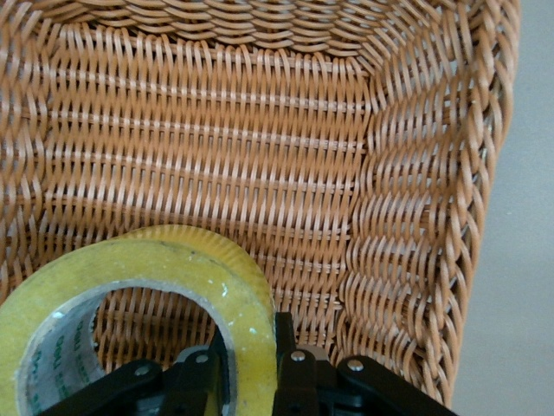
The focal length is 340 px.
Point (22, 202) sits 171 mm from the camera.
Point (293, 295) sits 189 mm from the camera.
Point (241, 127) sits 182 mm from the camera.
